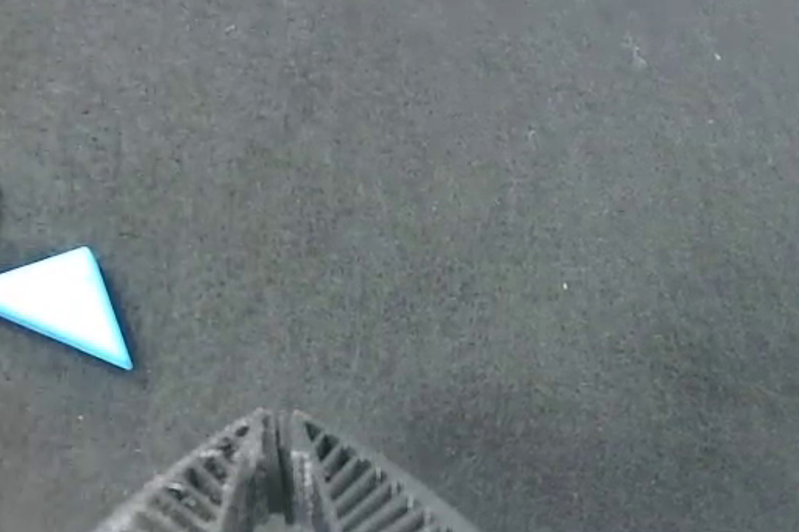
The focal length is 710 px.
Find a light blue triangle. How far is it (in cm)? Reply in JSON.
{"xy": [55, 303], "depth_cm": 18.0}
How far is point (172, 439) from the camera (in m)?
0.178
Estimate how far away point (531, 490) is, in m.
0.179
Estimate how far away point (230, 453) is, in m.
0.119
